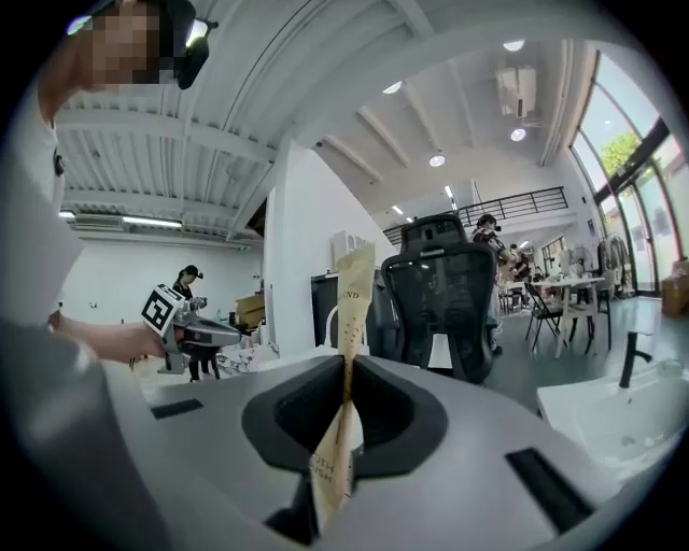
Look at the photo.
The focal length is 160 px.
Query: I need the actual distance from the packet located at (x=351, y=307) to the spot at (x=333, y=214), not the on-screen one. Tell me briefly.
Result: About 2.91 m, straight-line.
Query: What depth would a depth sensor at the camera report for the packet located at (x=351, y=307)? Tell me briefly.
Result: It's 0.12 m away.
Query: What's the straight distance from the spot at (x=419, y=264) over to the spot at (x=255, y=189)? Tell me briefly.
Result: Somewhere around 2.35 m.
